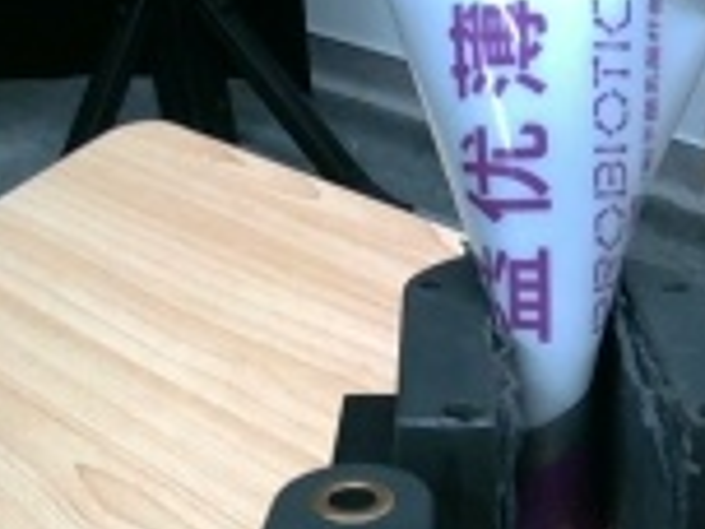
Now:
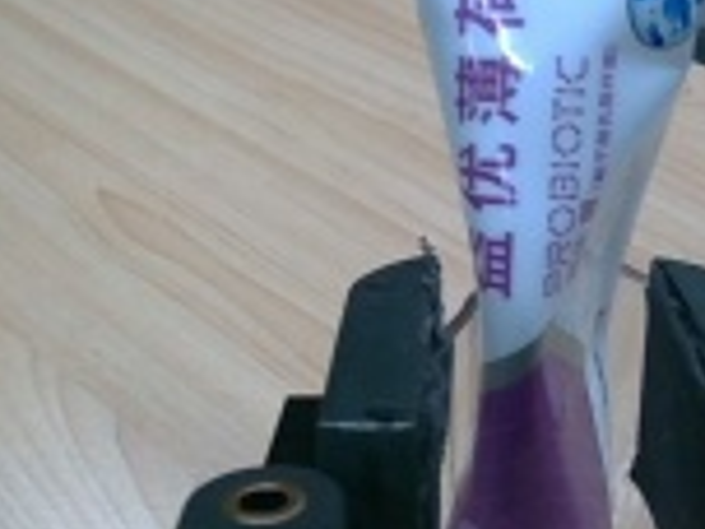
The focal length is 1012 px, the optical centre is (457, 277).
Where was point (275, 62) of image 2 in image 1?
[237, 324]
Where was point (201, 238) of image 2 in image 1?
[172, 506]
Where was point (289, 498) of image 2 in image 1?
on the gripper
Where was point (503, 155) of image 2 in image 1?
moved
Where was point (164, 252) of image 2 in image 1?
[138, 523]
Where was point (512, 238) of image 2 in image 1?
moved
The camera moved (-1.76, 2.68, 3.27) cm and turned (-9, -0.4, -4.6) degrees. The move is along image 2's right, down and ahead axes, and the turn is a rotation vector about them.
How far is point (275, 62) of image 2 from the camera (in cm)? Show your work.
Same point in image 1: (237, 324)
Lens distortion: small
Without the rotation = (237, 324) rotated by (9, 0.4, 4.6) degrees = (246, 147)
Parallax in y = 147 - 62 = 85 px
Pixels from centre = 147 - 277 = -130 px
Depth = (focal length * move down - pixels from centre * move ahead) / parallax = (1012 * 2.68 - (-130) * 3.27) / 85 = (2712.16 - (-425.1)) / 85 = 3137.26 / 85 = 36.9 cm
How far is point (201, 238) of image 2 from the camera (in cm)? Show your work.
Same point in image 1: (172, 506)
Lens distortion: small
Without the rotation = (172, 506) rotated by (9, 0.4, 4.6) degrees = (175, 321)
Parallax in y = 321 - 238 = 83 px
Pixels from centre = 321 - 277 = 44 px
Depth = (focal length * move down - pixels from centre * move ahead) / parallax = (1012 * 2.68 - 44 * 3.27) / 83 = (2712.16 - 143.88) / 83 = 2568.28 / 83 = 30.9 cm
